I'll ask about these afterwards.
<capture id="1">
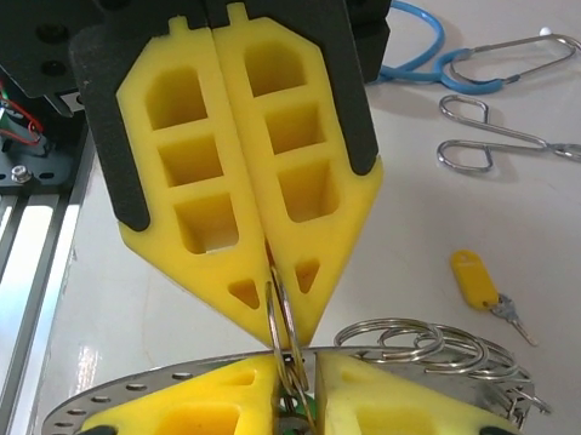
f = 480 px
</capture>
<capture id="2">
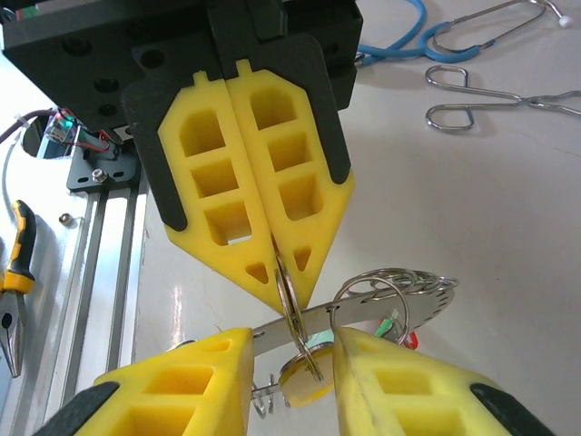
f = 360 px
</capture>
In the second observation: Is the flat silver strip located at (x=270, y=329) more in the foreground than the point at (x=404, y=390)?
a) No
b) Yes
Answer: a
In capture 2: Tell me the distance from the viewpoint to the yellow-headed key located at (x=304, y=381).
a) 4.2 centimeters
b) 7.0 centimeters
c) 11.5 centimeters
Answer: c
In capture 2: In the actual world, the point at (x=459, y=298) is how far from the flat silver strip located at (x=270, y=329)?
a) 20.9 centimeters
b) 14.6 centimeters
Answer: a
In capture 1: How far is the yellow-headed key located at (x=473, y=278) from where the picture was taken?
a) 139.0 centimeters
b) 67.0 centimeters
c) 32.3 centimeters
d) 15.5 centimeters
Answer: c
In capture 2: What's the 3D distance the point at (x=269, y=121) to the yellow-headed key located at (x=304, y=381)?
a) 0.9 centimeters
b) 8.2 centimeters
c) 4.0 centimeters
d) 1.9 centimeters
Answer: b
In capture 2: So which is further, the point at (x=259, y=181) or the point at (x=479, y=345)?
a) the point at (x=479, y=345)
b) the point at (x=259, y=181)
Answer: a
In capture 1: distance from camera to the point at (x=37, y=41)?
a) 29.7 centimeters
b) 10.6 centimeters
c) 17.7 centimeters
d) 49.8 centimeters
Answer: b
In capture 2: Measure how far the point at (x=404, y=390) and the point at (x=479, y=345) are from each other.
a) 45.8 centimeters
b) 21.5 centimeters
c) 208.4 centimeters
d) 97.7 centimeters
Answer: b
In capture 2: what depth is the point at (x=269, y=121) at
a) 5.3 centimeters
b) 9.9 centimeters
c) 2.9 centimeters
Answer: b
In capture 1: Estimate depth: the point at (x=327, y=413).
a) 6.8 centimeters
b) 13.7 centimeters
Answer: a
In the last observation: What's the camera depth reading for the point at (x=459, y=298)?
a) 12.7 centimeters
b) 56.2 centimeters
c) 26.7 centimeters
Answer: c
